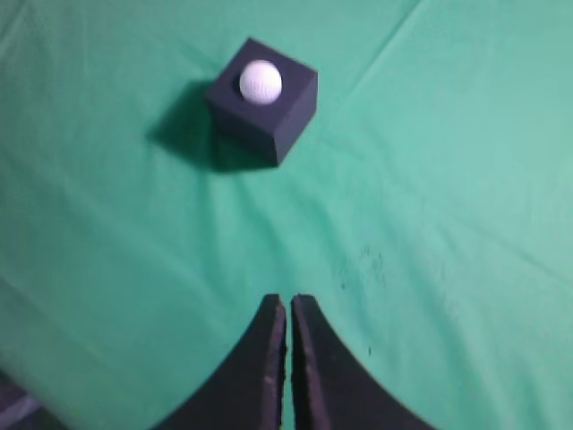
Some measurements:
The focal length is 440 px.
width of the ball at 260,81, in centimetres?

~4.0 centimetres.

